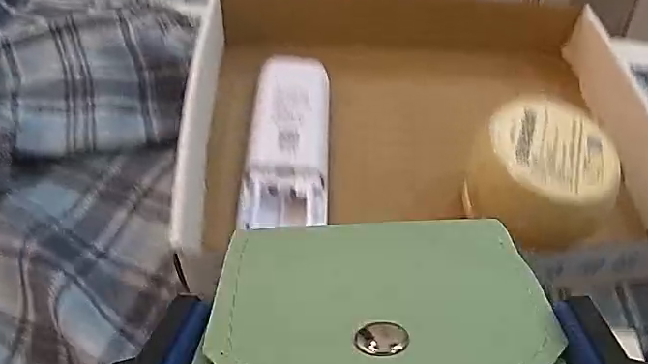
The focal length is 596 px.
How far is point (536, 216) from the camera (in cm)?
24.9
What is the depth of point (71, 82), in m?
0.291
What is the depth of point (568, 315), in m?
0.102
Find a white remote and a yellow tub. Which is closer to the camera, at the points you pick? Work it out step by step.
White remote: at (285, 143), depth ≈ 28.3 cm
Yellow tub: at (542, 173), depth ≈ 25.1 cm
Comparison: 25.1 < 28.3
Closer: yellow tub
